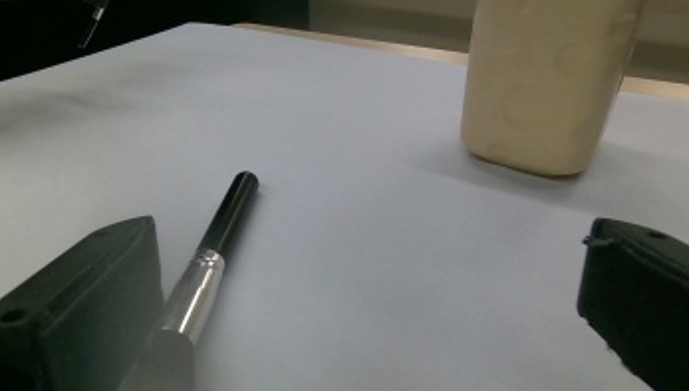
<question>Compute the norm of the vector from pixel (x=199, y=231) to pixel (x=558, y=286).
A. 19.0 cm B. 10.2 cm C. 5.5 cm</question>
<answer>A</answer>
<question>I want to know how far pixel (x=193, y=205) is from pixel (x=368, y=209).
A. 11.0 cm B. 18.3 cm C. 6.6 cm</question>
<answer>A</answer>
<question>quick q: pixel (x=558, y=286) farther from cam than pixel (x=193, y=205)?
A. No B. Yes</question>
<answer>A</answer>
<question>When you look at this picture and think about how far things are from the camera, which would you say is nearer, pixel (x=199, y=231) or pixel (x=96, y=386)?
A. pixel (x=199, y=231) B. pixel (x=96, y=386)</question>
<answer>B</answer>
